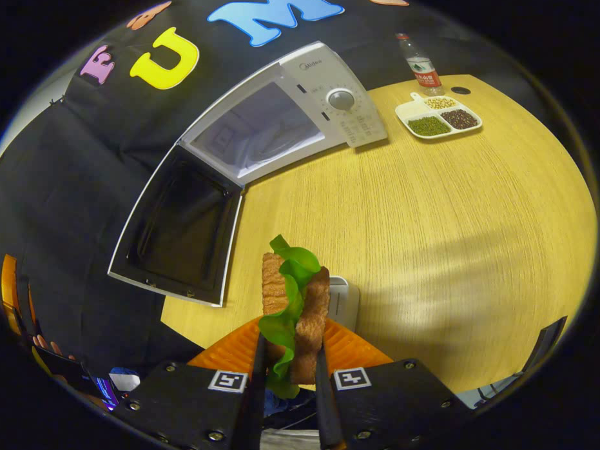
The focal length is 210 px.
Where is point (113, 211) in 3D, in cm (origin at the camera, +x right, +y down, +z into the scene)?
(-118.3, -11.6, 91.9)

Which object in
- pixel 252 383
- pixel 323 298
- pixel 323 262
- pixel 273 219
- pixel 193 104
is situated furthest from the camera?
pixel 193 104

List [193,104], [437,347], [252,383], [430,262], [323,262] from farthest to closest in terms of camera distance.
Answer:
[193,104], [323,262], [430,262], [437,347], [252,383]

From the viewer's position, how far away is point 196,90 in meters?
0.545

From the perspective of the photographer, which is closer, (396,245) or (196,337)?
(396,245)

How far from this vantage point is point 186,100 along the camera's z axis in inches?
22.66

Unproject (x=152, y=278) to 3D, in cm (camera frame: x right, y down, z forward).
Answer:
(-23.5, 9.6, 26.0)

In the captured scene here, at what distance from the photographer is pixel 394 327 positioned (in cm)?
20.3

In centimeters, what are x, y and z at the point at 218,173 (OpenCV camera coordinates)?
(-19.5, -14.2, 45.7)

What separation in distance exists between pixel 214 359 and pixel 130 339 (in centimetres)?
119.8

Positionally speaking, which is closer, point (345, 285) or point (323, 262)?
point (345, 285)

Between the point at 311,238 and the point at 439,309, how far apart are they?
23.1 cm

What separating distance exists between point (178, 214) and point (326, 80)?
1.211 feet

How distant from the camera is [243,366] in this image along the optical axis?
0.073 m

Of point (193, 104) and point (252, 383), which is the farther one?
point (193, 104)

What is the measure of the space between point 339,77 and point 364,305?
0.368 meters

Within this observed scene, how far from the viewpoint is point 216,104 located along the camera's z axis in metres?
0.283

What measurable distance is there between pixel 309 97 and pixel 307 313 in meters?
0.336

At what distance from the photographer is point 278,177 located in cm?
47.8

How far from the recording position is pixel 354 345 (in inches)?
3.69

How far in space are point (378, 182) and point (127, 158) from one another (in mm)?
1103

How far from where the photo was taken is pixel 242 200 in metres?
0.523

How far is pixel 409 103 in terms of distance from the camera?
34.9 centimetres
